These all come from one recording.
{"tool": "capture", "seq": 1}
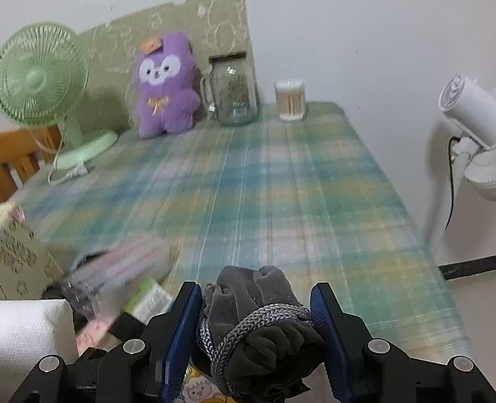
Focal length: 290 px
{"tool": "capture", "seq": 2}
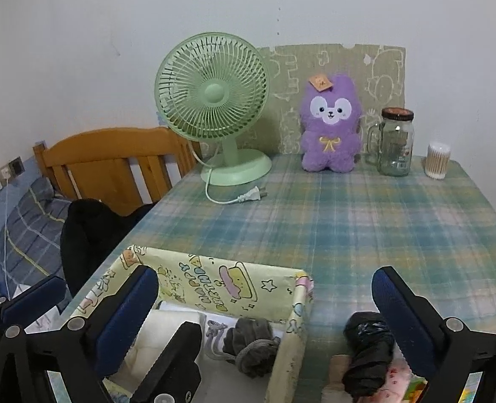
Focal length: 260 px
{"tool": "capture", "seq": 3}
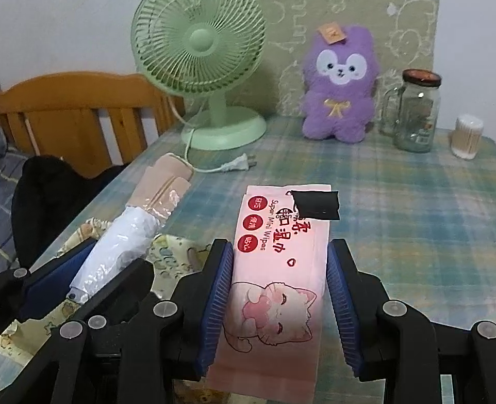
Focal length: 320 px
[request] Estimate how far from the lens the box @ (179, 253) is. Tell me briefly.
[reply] The box @ (179, 253) appears at a camera distance of 25.8 cm.
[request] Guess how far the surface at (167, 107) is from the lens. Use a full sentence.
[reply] The surface at (167, 107) lies at roughly 71.0 cm from the camera.
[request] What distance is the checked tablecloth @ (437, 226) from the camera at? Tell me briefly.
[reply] The checked tablecloth @ (437, 226) sits 36.2 cm from the camera.
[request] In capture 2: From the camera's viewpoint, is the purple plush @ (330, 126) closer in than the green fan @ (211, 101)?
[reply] No.
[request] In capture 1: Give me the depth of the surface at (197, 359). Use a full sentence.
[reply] The surface at (197, 359) appears at a camera distance of 10.2 cm.
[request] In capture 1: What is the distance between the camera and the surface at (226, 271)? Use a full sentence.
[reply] The z-distance from the camera to the surface at (226, 271) is 12.4 cm.
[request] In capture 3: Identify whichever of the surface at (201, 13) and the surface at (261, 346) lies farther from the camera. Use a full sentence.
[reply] When the surface at (201, 13) and the surface at (261, 346) are compared by camera distance, the farther is the surface at (201, 13).
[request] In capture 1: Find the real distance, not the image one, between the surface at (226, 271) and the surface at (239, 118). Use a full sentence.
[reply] The distance from the surface at (226, 271) to the surface at (239, 118) is 45.3 cm.
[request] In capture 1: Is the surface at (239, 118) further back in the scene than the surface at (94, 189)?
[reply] Yes.
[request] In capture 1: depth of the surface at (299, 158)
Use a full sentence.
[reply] In camera coordinates, the surface at (299, 158) has a depth of 40.0 cm.
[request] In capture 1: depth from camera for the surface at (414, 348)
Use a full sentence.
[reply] The range from the camera to the surface at (414, 348) is 15.3 cm.
